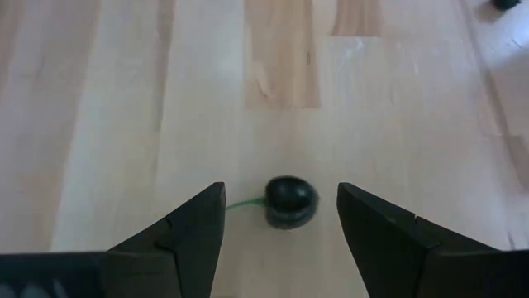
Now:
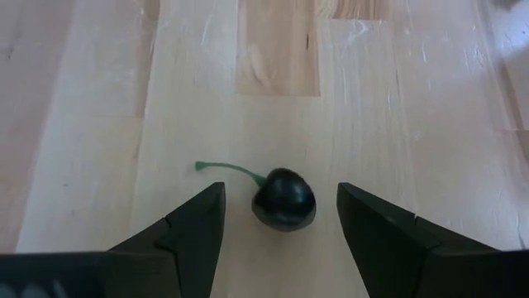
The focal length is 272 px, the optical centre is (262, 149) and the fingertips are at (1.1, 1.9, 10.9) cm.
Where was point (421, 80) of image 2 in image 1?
[414, 90]
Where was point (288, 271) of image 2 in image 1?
[291, 265]
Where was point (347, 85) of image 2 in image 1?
[346, 97]
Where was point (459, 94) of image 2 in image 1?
[450, 103]
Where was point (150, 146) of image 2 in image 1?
[166, 157]
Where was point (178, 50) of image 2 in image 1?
[190, 69]
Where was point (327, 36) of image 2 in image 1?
[326, 52]
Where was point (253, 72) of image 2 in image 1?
[259, 87]
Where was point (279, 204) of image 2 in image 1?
[284, 206]
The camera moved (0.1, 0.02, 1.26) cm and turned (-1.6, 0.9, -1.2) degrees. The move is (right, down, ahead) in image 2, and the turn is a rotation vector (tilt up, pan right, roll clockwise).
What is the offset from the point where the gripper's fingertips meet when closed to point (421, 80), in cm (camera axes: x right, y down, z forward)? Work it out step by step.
Same point in image 1: (414, 90)
Lens distortion: small, but there's too little parallax to triangulate reliably
Depth ≈ 14.0 cm
Right of the camera = (x − centre x) × depth / focal length = (421 − 262) × 14.0 / 272 = 8.2 cm
Down from the camera = (y − centre y) × depth / focal length = (80 − 149) × 14.0 / 272 = -3.6 cm
Offset = (right, down, depth) − fingertips = (8.2, -3.6, 14.0) − (1.1, 1.9, 10.9) = (7.1, -5.5, 3.1) cm
Between the fingers? no
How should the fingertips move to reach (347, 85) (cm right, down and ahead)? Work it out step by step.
Same point in image 1: (346, 97)
Lens distortion: small
With the camera's turn undone = (346, 97) rotated by (1.6, -0.9, 1.2) degrees = (343, 91)
Parallax in y = 91 − 85 = 6 px, too small to triangulate
Depth ≈ 13.8 cm
Right of the camera = (x − centre x) × depth / focal length = (347 − 262) × 13.8 / 272 = 4.3 cm
Down from the camera = (y − centre y) × depth / focal length = (85 − 149) × 13.8 / 272 = -3.2 cm
Offset = (right, down, depth) − fingertips = (4.3, -3.2, 13.8) − (1.1, 1.9, 10.9) = (3.2, -5.1, 2.9) cm
Between the fingers? no
